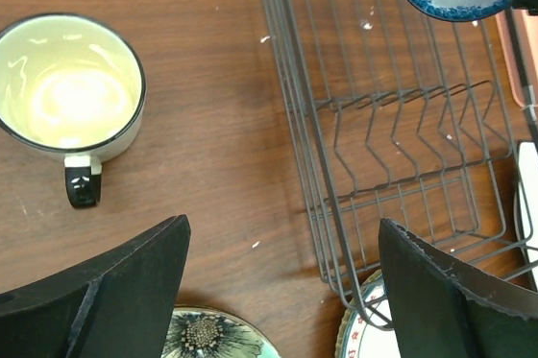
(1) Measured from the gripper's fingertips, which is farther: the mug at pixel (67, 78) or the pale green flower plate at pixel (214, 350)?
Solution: mug
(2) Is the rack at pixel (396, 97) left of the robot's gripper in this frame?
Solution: no
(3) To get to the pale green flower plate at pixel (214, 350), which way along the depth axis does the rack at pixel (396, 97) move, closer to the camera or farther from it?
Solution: closer
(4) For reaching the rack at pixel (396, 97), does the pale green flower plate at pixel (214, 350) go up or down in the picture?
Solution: up
